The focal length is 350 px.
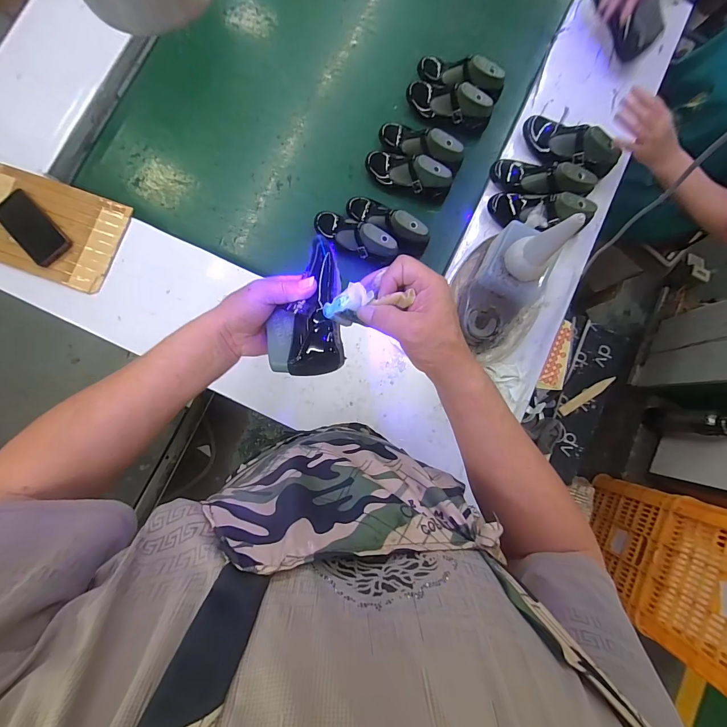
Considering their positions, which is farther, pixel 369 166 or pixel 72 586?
pixel 369 166

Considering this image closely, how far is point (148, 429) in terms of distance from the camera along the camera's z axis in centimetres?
35.1

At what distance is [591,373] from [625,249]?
490 mm

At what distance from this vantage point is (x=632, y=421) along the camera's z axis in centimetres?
148.5

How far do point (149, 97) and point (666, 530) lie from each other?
6.139ft

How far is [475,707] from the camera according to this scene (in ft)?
0.527

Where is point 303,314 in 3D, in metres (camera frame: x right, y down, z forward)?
(-0.061, -0.050, 0.361)

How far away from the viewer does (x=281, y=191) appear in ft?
2.610

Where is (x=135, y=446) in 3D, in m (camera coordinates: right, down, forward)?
(-0.224, 0.082, 0.346)

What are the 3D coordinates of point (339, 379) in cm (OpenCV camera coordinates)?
(-4.8, 3.2, 69.8)

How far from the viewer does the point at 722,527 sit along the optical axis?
3.148ft

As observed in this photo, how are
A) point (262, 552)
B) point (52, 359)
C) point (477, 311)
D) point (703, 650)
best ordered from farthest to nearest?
point (52, 359) > point (703, 650) > point (477, 311) > point (262, 552)

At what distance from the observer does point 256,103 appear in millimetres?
814

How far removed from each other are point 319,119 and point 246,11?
318mm

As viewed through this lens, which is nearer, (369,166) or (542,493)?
(542,493)

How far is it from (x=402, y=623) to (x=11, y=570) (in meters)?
0.238

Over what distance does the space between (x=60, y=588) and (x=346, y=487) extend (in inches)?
7.54

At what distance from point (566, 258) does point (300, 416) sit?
63.8cm

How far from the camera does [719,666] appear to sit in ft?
2.694

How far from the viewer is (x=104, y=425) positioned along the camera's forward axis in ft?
1.022

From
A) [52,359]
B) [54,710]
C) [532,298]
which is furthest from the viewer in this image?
[52,359]

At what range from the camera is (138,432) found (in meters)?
0.339

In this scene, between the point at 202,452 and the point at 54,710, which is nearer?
the point at 54,710
